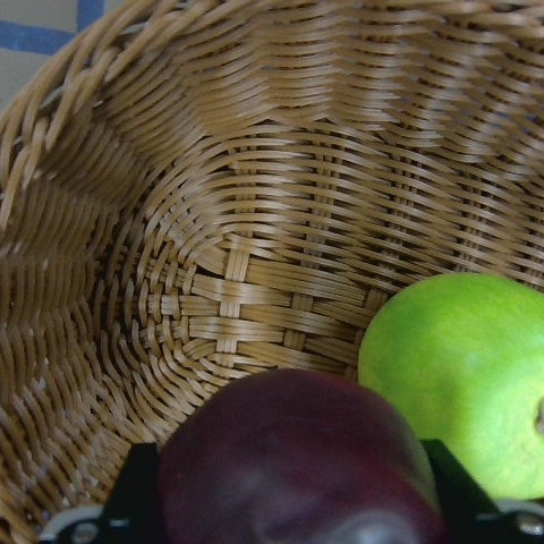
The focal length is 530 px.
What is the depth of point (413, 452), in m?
0.130
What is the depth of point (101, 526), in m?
0.109
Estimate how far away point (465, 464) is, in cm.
16.9
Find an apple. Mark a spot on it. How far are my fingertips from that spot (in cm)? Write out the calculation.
Where the fingertips would meet: at (284, 461), depth ≈ 16.0 cm
Apple: at (295, 456), depth ≈ 12.2 cm
Forward = object depth - fingertip depth = 12.2 - 16.0 = -3.8 cm
Right of the fingertips ≈ 0.0 cm
Down from the fingertips ≈ -1.5 cm
Straight-line distance = sqrt(forward^2 + right^2 + down^2) = sqrt((-3.8)^2 + 0.0^2 + (-1.5)^2) = 4.1 cm
